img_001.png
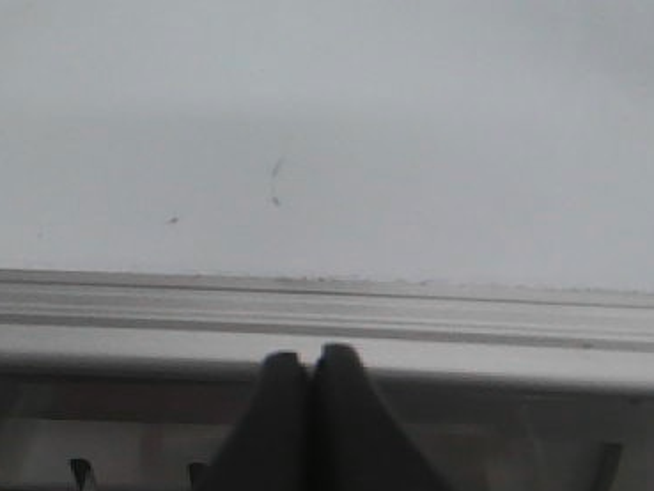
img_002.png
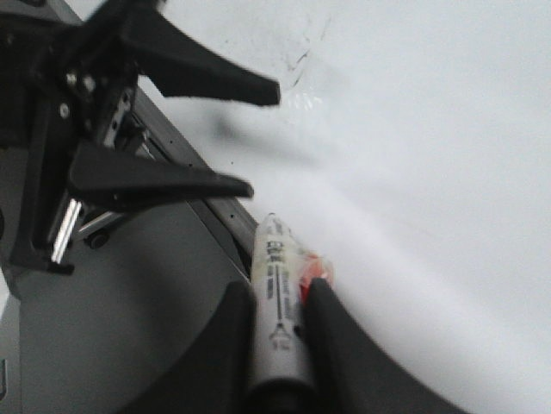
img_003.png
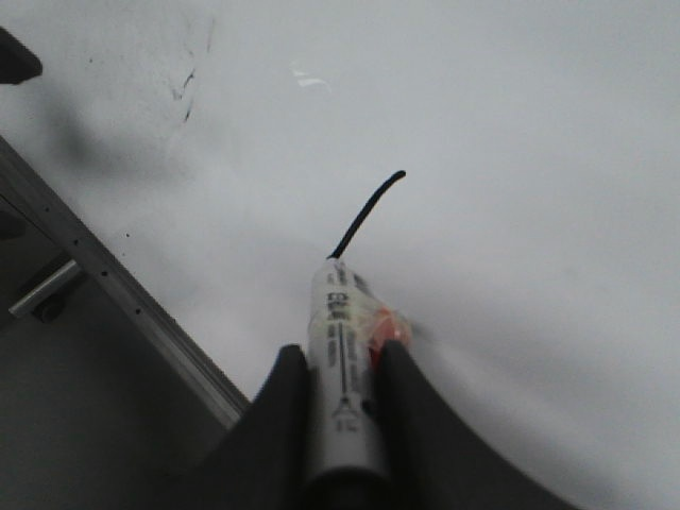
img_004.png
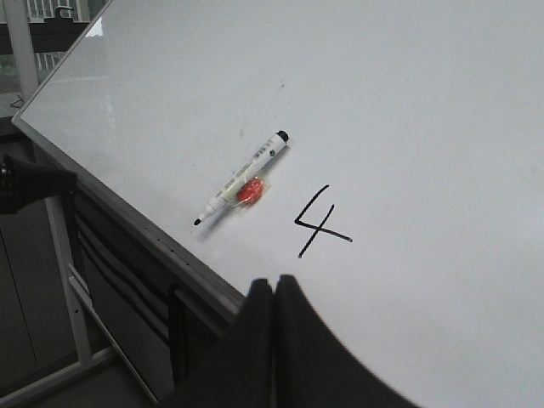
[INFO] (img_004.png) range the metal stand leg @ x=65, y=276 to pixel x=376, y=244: 42.8 in
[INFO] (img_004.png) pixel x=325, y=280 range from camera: 13.5 in
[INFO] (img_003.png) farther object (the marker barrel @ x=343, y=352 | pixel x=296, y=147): pixel x=296, y=147
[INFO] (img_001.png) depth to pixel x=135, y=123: 7.4 in
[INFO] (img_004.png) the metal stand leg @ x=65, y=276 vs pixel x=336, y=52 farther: the metal stand leg @ x=65, y=276
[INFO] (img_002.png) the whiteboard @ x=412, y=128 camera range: 9.2 in
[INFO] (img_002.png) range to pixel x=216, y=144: 13.1 in
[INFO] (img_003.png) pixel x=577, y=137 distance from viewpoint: 6.0 in
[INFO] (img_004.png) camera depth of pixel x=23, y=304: 45.6 in
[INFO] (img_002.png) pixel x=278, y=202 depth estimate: 11.4 in
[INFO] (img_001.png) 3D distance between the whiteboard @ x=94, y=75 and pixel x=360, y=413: 4.9 in
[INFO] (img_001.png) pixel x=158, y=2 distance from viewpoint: 7.5 in
